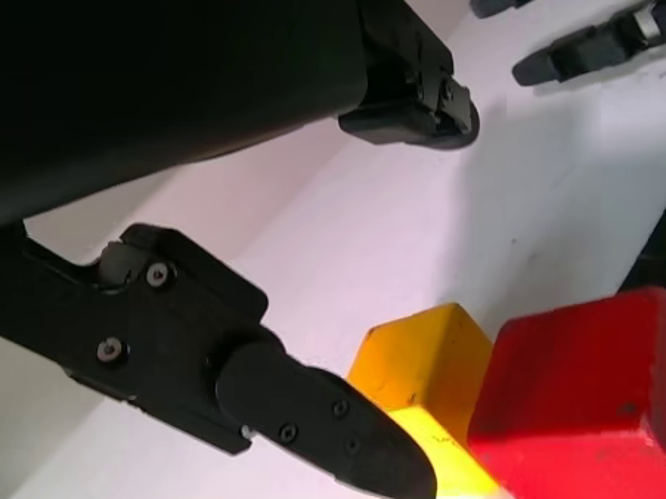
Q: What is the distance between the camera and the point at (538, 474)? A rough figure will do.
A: About 16 cm
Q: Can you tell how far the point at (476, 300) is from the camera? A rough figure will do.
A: About 29 cm
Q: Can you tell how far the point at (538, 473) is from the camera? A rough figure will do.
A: About 16 cm
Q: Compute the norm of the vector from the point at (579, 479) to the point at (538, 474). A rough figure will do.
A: About 1 cm
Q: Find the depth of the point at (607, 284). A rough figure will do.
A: About 24 cm
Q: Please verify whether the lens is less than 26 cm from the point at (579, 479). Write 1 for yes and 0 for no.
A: 1
